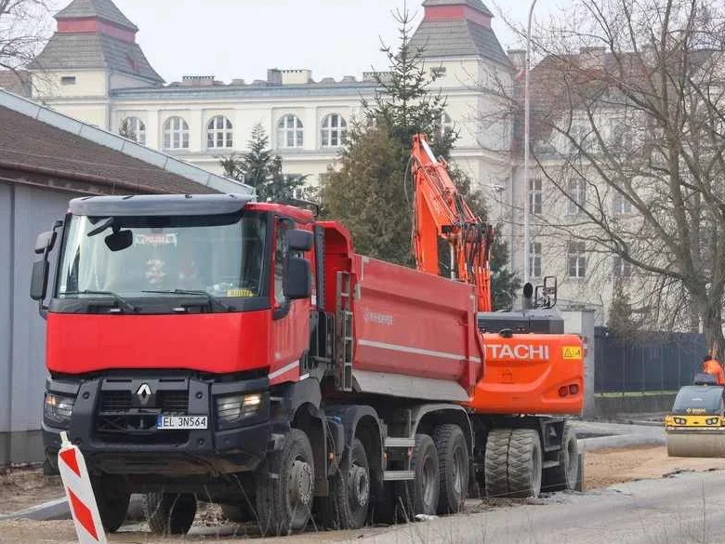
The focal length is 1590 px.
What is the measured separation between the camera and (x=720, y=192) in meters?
43.5

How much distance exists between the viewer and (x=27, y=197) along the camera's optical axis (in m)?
22.6

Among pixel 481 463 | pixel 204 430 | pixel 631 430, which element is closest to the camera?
pixel 204 430

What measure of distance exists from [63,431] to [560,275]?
56474mm

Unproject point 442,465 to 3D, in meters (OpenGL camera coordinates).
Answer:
(0.89, -2.14, -17.55)

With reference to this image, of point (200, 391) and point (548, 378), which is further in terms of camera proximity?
point (548, 378)

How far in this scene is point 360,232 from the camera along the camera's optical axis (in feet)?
140

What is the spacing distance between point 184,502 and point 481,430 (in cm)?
565

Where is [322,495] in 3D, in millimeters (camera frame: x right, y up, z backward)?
(-378, -2088, -14851)

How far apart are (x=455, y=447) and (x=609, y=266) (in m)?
38.0

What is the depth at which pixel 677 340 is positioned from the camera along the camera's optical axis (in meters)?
50.4

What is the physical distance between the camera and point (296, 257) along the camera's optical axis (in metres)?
14.2

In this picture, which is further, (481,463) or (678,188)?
(678,188)

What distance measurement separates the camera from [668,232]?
1654 inches

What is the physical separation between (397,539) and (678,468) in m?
12.8

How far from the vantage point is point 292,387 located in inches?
562

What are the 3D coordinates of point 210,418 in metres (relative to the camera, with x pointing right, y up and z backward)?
(-1.30, -1.25, -13.54)

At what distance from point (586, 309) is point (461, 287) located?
2441cm

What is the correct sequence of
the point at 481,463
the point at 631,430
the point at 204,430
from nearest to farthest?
the point at 204,430, the point at 481,463, the point at 631,430

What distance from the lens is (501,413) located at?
20489 mm

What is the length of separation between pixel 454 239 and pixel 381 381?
7.73 meters

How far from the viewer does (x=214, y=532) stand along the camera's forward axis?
16.1 meters
